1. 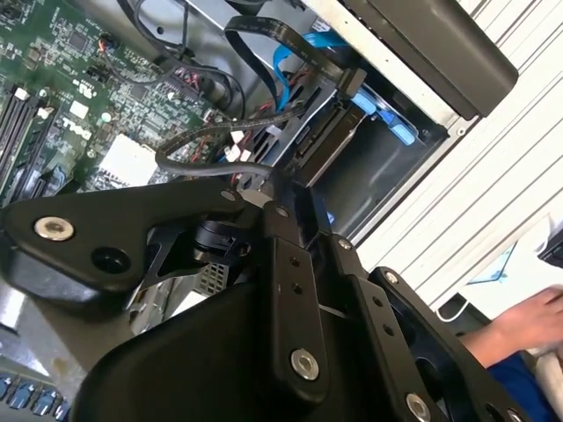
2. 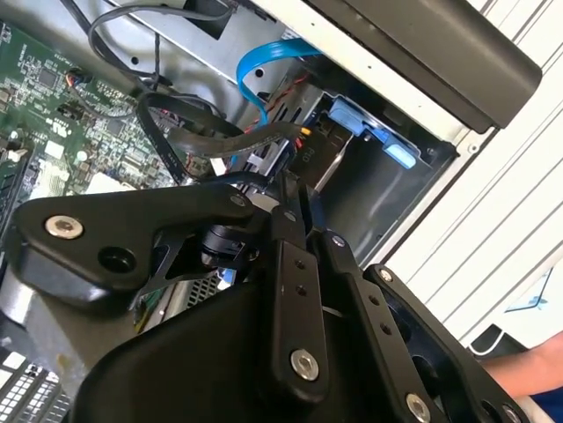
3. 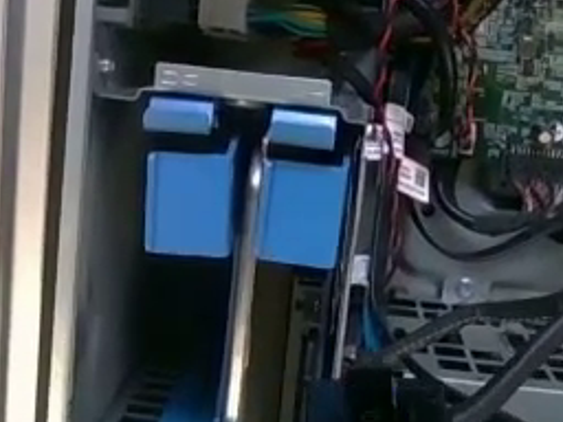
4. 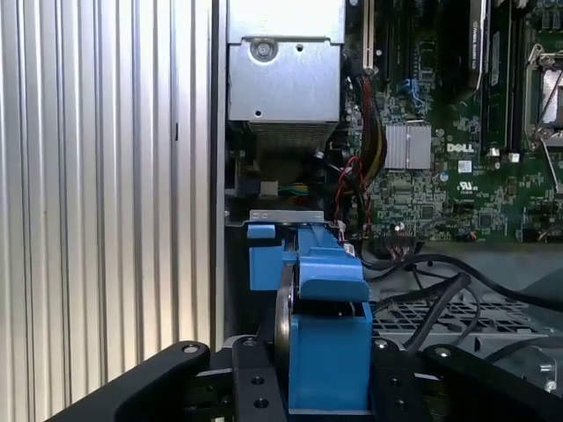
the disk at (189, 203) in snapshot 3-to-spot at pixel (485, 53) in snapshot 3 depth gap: 0.121 m.
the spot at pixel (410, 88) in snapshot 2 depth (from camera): 0.146 m.
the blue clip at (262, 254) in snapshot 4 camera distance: 0.207 m.
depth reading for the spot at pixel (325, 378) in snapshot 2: 0.066 m.
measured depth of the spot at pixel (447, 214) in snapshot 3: 0.363 m.
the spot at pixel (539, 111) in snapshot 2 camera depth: 0.308 m.
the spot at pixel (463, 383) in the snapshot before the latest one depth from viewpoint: 0.286 m.
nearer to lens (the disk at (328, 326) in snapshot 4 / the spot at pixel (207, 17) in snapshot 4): The disk at (328, 326) in snapshot 4.
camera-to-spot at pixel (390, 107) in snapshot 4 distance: 0.337 m.
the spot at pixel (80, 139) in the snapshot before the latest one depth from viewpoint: 0.204 m.
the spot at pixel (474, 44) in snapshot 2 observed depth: 0.142 m.
